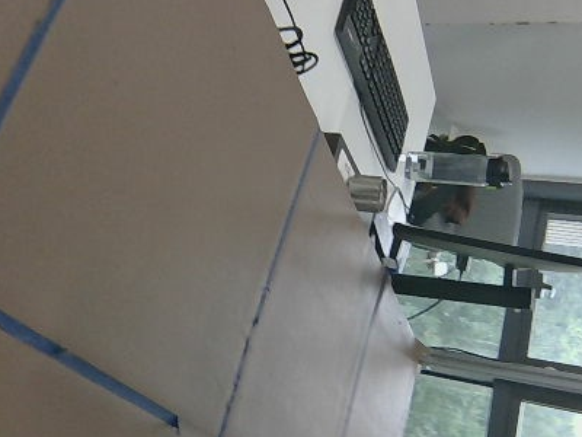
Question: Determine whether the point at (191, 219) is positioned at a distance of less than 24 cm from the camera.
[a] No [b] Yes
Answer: a

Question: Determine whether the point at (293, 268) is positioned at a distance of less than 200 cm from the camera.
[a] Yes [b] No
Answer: a

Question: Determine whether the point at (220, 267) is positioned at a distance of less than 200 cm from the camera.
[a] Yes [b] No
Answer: a

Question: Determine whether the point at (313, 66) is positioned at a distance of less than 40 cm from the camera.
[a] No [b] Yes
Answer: a

